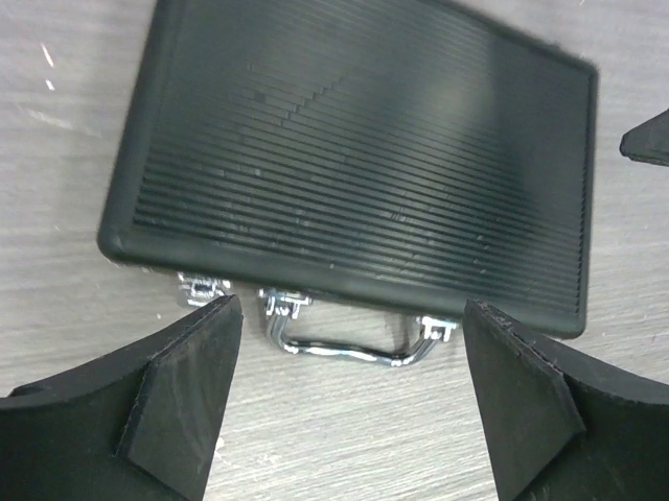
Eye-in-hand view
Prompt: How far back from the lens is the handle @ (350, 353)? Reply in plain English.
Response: Roughly 300 millimeters.

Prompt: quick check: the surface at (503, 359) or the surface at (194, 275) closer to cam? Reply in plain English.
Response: Pretty sure it's the surface at (503, 359).

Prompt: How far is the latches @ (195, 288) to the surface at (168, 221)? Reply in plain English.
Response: Estimated: 47 millimeters.

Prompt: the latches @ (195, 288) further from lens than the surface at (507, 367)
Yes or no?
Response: Yes

